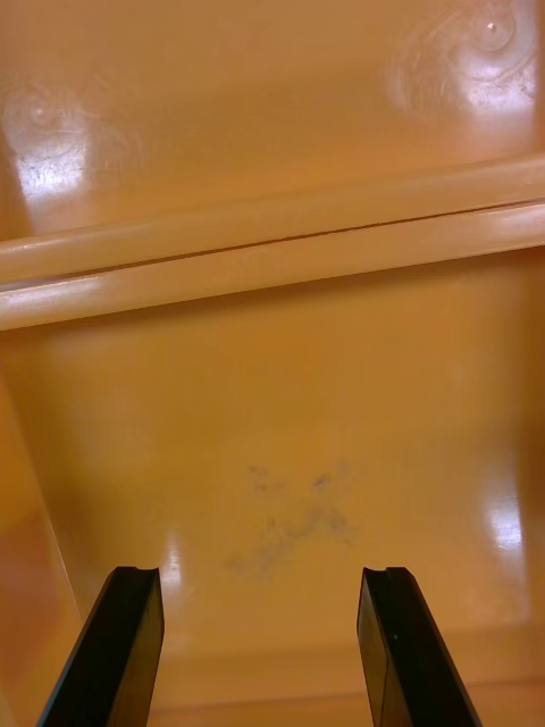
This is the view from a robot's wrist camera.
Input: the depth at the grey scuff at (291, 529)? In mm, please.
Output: That's 259 mm.
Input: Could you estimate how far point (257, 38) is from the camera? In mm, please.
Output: It's roughly 197 mm from the lens.
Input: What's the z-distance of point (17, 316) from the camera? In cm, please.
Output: The camera is 16.8 cm from point (17, 316).
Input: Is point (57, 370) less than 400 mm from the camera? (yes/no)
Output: Yes.
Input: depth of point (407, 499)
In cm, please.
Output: The depth is 25.1 cm.
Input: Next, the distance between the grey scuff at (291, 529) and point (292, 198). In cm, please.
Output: Around 18.5 cm.
